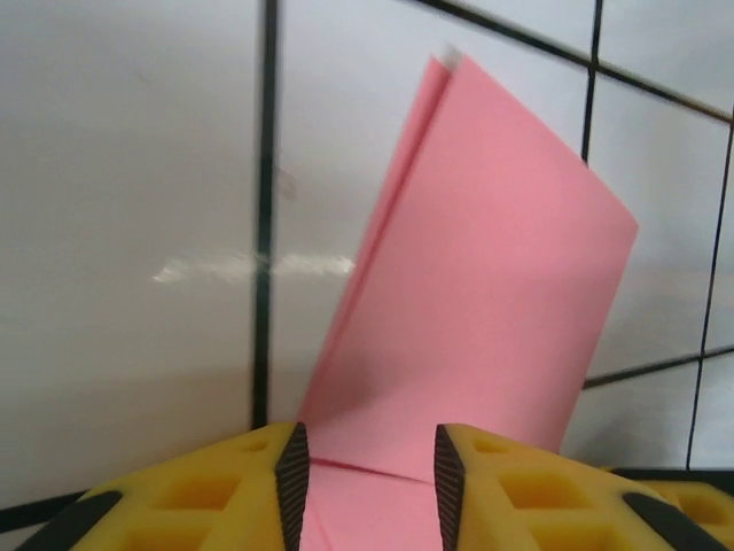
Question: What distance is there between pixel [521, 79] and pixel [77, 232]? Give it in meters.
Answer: 0.108 m

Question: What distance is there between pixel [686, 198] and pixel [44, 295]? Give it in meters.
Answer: 0.205 m

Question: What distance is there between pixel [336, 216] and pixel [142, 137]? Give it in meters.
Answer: 0.038 m

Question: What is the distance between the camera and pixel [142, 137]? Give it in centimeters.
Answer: 7.4 cm

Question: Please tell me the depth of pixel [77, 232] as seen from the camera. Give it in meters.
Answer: 0.071 m

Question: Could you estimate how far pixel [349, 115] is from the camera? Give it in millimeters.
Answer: 94 mm

